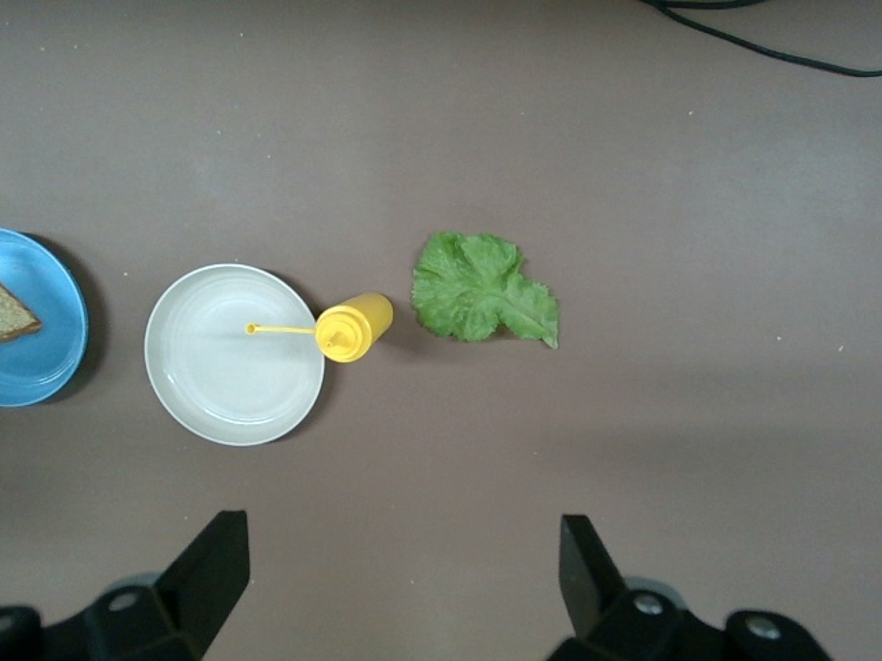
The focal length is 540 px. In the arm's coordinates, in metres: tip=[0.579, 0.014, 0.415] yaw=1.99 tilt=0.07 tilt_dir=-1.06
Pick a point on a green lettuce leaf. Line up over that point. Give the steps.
Green lettuce leaf: at (473, 289)
Going straight down, the gripper lands at: (456, 340)
Offset right in the picture ≈ 0.018 m
Offset up in the picture ≈ 0.055 m
Picture right, in the arm's axes = (cos(yaw), sin(yaw)) = (cos(1.99), sin(1.99)) = (-0.407, 0.913)
Picture up, in the arm's axes = (-sin(yaw), cos(yaw)) = (-0.913, -0.407)
Move = offset right × picture right + offset up × picture up = 0.018 × (-0.407, 0.913) + 0.055 × (-0.913, -0.407) = (-0.058, -0.006) m
Target = tip + move = (0.579, 0.014) + (-0.058, -0.006) = (0.521, 0.008) m
Distance to move = √((-0.058)² + (-0.006)²) = 0.058 m
Lined up already (within 0.02 m)? 0.058 ≥ 0.02, so no
